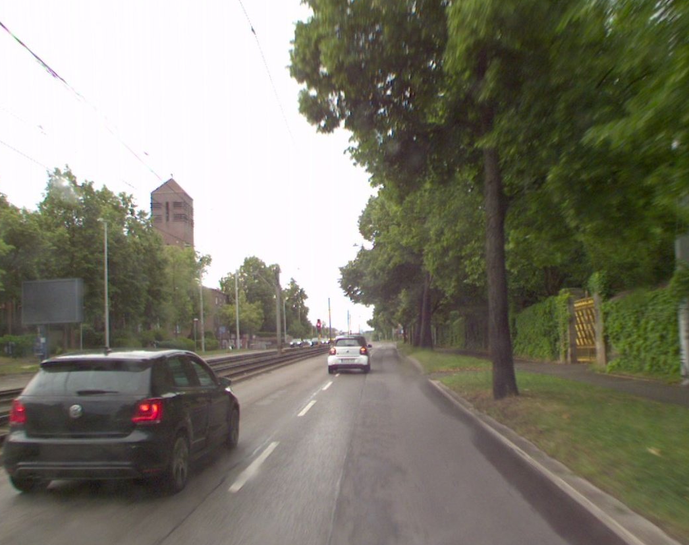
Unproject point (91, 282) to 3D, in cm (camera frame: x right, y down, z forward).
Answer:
(-1988, 89, 5114)

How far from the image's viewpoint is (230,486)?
638 centimetres

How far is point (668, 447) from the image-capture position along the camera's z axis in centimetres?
643

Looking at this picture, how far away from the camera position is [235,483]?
21.2 feet

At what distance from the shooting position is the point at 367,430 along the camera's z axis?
32.4 ft

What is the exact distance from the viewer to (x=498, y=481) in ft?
20.7

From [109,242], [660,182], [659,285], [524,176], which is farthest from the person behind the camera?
[109,242]

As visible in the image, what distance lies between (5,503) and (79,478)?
23.7 inches

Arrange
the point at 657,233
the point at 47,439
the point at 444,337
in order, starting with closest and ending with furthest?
1. the point at 47,439
2. the point at 657,233
3. the point at 444,337

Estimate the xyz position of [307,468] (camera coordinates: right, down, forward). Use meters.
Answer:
(-0.41, 2.25, 7.27)

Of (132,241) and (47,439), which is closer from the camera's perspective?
(47,439)

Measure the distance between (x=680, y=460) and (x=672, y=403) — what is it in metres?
5.54

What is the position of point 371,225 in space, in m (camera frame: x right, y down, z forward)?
(1.86, -2.89, 41.96)

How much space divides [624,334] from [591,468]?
14.1 m

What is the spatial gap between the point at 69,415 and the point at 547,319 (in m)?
23.8

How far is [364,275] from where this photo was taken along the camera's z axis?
149ft

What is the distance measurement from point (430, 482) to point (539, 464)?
1302mm

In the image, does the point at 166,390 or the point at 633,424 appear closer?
the point at 166,390

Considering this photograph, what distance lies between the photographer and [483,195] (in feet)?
41.4

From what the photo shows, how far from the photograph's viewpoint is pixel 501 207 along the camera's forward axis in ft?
41.0

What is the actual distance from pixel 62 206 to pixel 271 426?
4507cm

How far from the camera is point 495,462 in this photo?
7.30 m
